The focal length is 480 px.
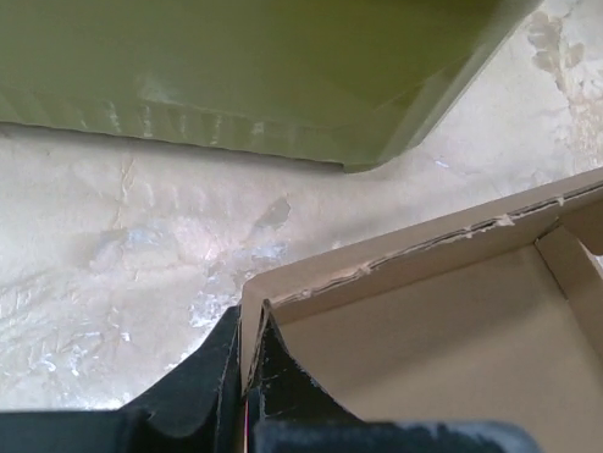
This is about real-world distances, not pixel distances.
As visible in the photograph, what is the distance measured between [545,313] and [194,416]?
0.265m

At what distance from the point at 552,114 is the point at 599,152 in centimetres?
4.1

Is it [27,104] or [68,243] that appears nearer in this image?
[27,104]

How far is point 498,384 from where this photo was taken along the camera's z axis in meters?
0.263

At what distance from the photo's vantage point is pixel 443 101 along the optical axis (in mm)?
236

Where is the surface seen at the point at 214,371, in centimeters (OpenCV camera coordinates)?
(-1.8, 2.9, 9.3)

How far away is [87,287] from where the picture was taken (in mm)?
254

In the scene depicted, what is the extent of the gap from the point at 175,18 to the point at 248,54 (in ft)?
0.102

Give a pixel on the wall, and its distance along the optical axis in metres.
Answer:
[242, 351], 0.108 metres

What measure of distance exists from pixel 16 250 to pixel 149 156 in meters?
0.093

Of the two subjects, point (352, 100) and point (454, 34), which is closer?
point (454, 34)

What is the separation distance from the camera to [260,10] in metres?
0.167

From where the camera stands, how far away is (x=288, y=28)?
175 mm

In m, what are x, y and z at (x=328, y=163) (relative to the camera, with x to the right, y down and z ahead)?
(0.017, -0.040, 0.305)

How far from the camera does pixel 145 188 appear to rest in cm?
28.1

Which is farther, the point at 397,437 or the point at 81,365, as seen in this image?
the point at 81,365

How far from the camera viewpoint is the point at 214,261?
26.9cm

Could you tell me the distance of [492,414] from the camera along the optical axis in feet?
0.845
